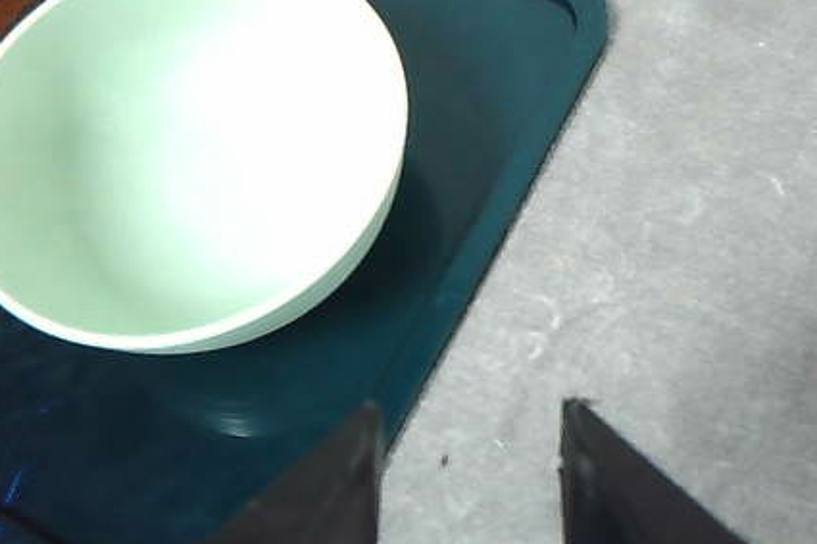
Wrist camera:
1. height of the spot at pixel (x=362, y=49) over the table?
It's 5.1 centimeters up.
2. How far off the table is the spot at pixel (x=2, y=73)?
It's 5.9 centimeters up.
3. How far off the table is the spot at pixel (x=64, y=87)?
It's 4.1 centimeters up.
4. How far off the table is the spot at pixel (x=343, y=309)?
Its height is 0.0 centimeters.
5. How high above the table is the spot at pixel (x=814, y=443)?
Its height is 0.0 centimeters.
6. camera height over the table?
The camera is at 27.5 centimeters.
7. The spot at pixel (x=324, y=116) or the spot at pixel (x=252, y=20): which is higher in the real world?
It's the spot at pixel (x=252, y=20).
